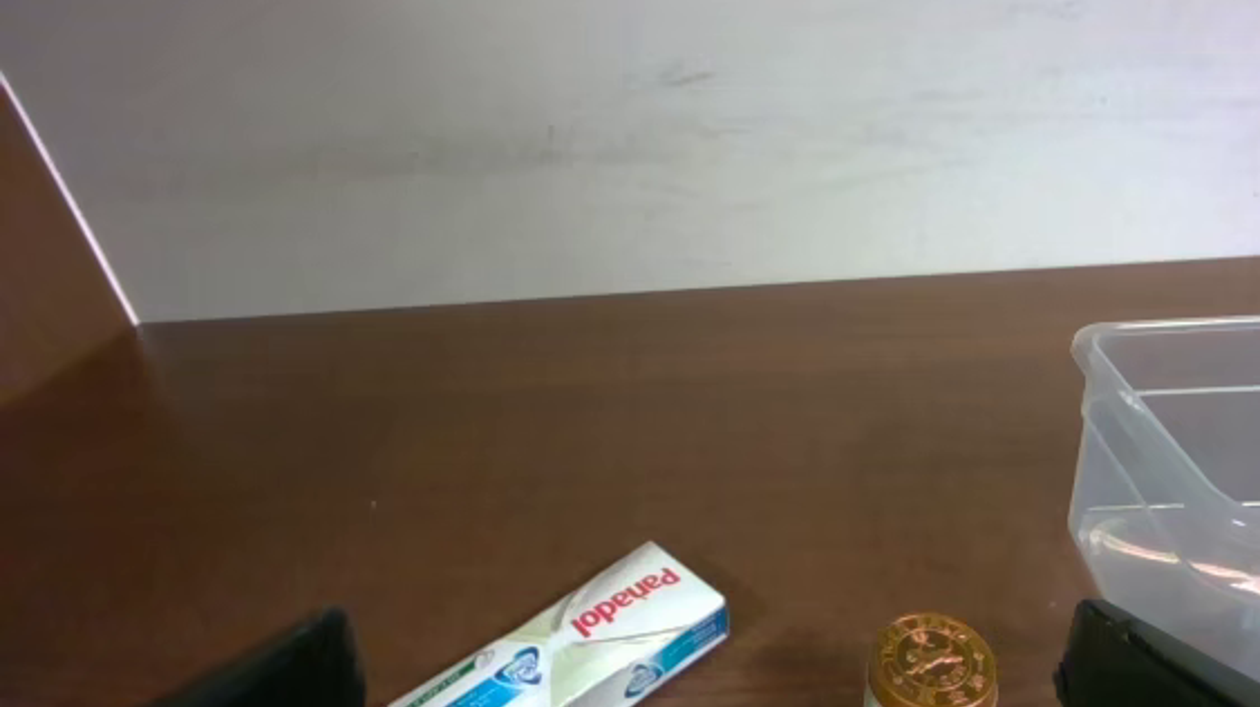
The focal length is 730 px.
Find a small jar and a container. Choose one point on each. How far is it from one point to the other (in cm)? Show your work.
Small jar: at (932, 694), depth ~ 22.0 cm
Container: at (1249, 517), depth ~ 21.7 cm
Difference across the image ~ 11.0 cm
Depth difference = 22.0 - 21.7 = 0.3 cm
Distance = sqrt(difference across the image**2 + depth difference**2) = sqrt(11.0**2 + 0.3**2) = 11.0 cm
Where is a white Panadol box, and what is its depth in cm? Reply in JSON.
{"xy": [520, 701], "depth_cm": 24.9}
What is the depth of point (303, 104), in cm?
56.0
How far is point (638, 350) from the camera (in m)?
0.541
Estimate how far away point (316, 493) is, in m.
0.415
